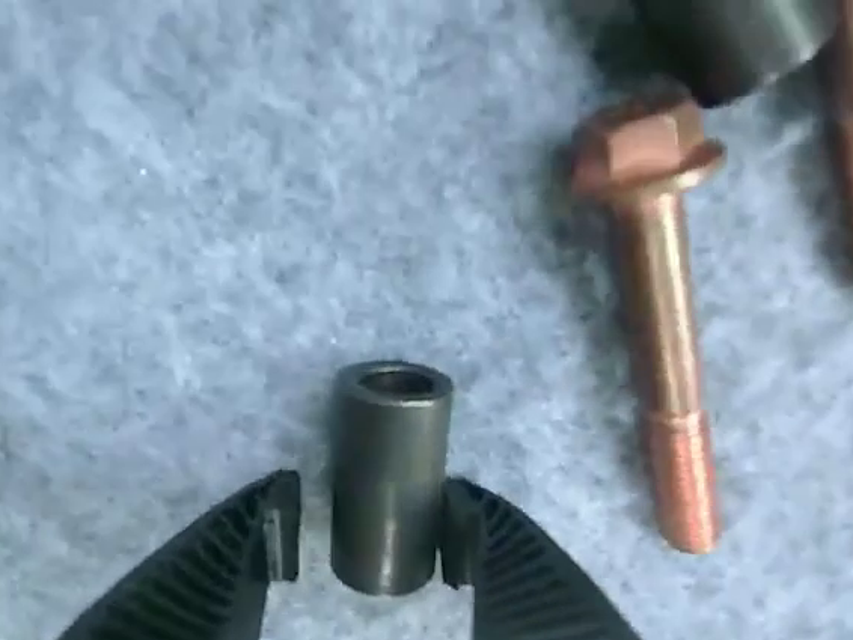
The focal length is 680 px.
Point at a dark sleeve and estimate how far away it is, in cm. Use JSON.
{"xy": [392, 443], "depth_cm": 9.4}
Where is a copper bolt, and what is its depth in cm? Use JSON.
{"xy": [663, 323], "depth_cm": 9.5}
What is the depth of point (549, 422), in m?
0.108
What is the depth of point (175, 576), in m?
0.093
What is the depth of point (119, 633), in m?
0.085
